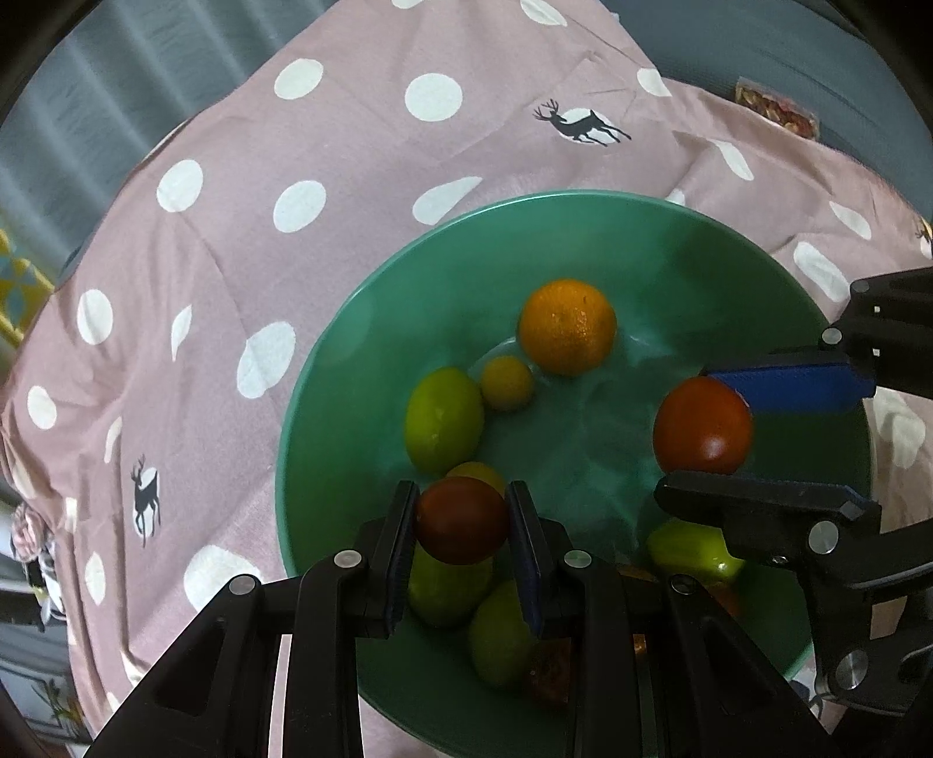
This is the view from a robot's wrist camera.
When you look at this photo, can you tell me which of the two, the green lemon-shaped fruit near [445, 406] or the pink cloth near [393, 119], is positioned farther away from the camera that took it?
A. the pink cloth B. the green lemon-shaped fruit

A.

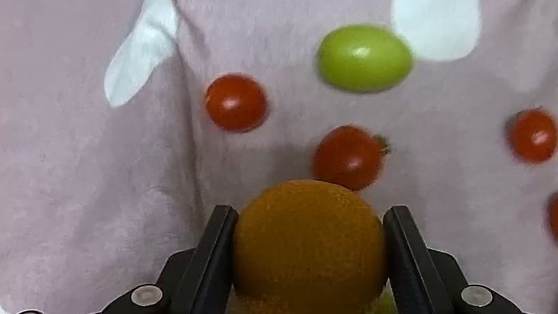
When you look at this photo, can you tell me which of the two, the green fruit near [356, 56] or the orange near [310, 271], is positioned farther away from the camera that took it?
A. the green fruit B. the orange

A.

